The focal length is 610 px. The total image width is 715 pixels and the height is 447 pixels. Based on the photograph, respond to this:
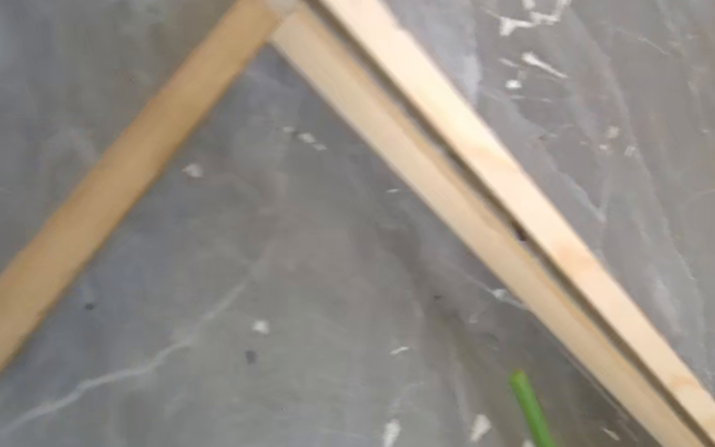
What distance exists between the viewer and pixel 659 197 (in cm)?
33.5

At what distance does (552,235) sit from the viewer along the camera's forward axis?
21.6 cm

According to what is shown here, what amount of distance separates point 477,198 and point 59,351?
0.444 feet

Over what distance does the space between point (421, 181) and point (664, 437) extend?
0.576ft

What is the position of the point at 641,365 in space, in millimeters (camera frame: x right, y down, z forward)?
(120, 56, 239)

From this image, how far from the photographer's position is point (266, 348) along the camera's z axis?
0.648 ft

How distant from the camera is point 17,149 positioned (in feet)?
0.57

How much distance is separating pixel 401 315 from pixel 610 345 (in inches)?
3.56

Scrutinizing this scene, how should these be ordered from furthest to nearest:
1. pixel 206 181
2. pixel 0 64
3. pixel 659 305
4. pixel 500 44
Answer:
pixel 659 305 > pixel 500 44 > pixel 206 181 > pixel 0 64

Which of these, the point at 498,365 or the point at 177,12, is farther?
the point at 498,365

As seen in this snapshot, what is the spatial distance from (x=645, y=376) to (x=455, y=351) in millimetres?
86

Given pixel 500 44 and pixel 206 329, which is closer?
pixel 206 329

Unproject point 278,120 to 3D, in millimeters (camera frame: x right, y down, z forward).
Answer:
(-25, -32, 218)

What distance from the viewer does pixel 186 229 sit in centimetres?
19.4

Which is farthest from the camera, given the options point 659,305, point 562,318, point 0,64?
point 659,305

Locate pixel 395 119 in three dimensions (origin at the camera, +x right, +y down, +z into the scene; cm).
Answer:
(1.4, -3.2, 20.9)

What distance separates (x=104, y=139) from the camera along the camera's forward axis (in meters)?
0.19

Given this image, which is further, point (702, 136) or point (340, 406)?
point (702, 136)

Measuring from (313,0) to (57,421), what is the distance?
130 millimetres

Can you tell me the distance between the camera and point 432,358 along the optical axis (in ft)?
0.75

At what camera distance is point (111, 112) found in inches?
7.48

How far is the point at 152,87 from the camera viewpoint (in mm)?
198

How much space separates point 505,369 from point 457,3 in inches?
5.96
